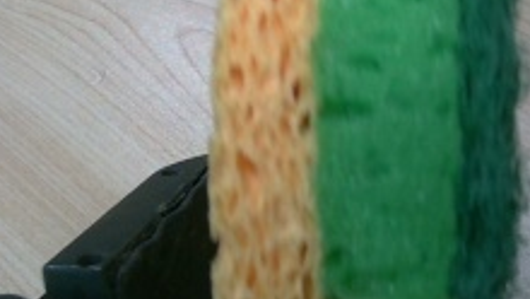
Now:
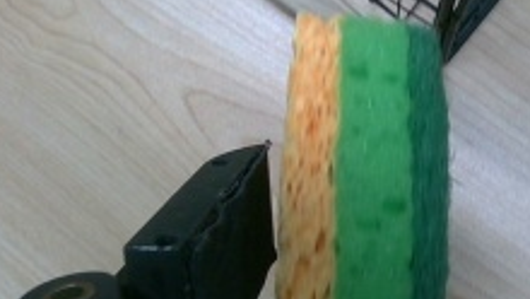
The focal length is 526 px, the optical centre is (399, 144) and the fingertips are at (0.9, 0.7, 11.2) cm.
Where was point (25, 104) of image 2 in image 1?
[0, 56]
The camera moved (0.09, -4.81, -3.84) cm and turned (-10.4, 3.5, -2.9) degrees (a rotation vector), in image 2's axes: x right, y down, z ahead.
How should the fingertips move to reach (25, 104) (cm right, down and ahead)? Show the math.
In image 1: (0, 56)
Lens distortion: small
Without the rotation = (0, 56) rotated by (10.4, -3.5, 2.9) degrees = (-69, -78)
Shift in y = -78 - 104 = -182 px
Pixels from centre = -78 - 144 = -222 px
Depth = (focal length × move down - pixels from centre × move ahead) / shift = (526 × (-4.81) - (-222) × (-3.84)) / (-182) = (-2530.06 - 852.48) / (-182) = -3382.54 / (-182) = 18.6 cm
Right of the camera ≈ -13.4 cm
Down from the camera ≈ -1.4 cm
Offset = (right, down, depth) - fingertips = (-13.4, -1.4, 18.6) - (0.9, 0.7, 11.2) = (-14.3, -2.1, 7.4) cm
Between the fingers? no
